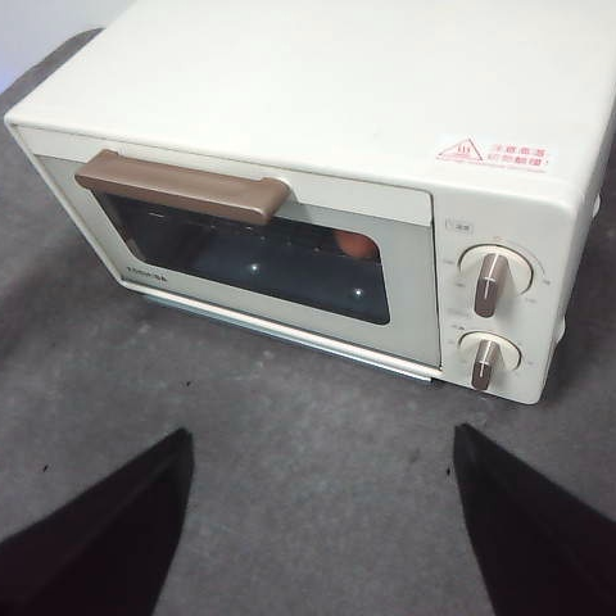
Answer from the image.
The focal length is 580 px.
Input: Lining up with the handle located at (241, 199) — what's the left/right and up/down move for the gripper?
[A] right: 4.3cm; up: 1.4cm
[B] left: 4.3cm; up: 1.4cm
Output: [B] left: 4.3cm; up: 1.4cm
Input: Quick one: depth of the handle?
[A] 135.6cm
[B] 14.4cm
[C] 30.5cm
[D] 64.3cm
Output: [C] 30.5cm
